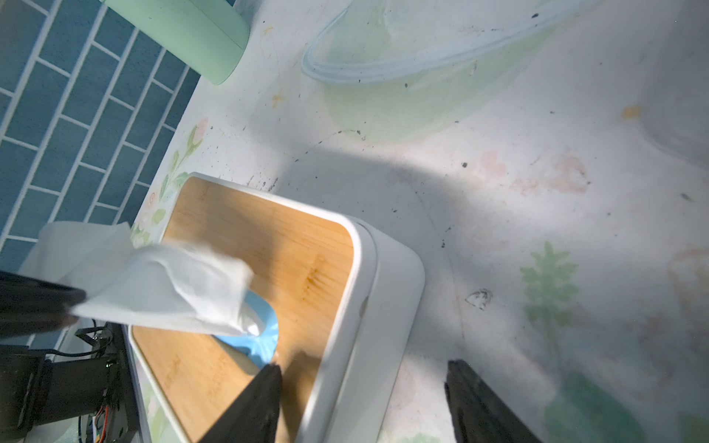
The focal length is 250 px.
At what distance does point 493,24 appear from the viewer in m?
0.165

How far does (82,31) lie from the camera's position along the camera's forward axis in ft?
1.323

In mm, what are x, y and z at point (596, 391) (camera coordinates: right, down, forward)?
(97, 62, 101)

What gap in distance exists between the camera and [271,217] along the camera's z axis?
12.1 cm

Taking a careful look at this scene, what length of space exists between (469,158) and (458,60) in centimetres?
7.2

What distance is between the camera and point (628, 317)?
0.102m

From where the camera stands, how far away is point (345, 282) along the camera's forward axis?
8.9 cm

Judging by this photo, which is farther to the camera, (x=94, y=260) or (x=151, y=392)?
(x=151, y=392)

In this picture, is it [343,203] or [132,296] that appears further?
[343,203]

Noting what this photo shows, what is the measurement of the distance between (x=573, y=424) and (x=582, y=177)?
10.2cm

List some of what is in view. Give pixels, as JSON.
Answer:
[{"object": "box wall", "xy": [383, 276]}]

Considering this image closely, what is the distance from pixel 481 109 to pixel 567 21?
5.9cm

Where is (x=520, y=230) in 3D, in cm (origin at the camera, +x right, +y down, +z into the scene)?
(8.4, 0.1, 12.9)

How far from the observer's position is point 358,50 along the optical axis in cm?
23.4

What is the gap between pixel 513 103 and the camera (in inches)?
5.74

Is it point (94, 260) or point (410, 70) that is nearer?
point (94, 260)

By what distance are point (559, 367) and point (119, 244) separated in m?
0.203

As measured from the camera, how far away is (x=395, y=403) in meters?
0.142
